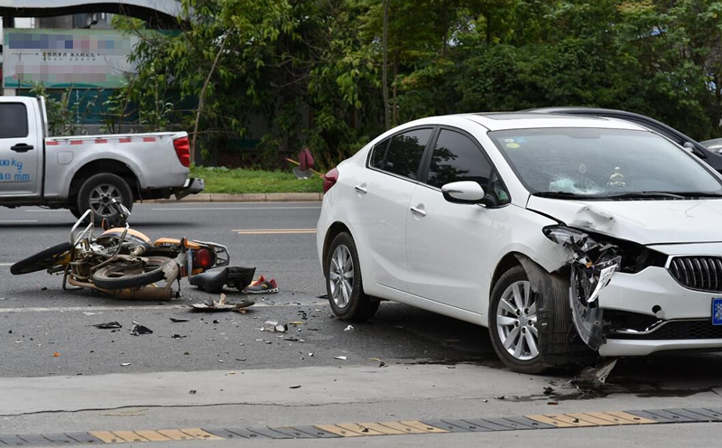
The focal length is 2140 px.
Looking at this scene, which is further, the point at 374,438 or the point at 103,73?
the point at 103,73

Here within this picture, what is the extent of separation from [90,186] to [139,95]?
29.5 m

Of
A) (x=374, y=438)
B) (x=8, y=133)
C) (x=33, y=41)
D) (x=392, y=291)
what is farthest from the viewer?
(x=33, y=41)

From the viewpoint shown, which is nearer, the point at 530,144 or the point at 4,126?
the point at 530,144

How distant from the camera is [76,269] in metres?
18.6

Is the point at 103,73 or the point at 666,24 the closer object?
the point at 666,24

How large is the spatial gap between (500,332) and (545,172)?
1.19 m

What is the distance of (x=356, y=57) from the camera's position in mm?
55609

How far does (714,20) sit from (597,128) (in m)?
34.7

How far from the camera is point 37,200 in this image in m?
30.2

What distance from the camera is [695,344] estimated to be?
39.9 feet

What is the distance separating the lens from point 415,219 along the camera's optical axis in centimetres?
1495

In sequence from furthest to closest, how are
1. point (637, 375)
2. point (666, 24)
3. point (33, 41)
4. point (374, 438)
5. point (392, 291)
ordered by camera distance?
1. point (33, 41)
2. point (666, 24)
3. point (392, 291)
4. point (637, 375)
5. point (374, 438)

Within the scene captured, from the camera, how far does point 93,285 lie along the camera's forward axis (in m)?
18.4

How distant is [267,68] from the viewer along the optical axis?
61059mm

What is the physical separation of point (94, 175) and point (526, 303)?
59.4ft

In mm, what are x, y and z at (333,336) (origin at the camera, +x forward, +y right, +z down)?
(15682, -201, 822)

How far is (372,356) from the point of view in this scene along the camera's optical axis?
1439cm

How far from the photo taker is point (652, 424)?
423 inches

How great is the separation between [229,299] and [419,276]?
4.07 metres

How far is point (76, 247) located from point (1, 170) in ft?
38.4

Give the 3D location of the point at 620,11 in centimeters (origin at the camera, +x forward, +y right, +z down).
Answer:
(4816, 583, -478)

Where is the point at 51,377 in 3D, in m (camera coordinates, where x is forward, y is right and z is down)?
(12.76, -1.84, 0.91)
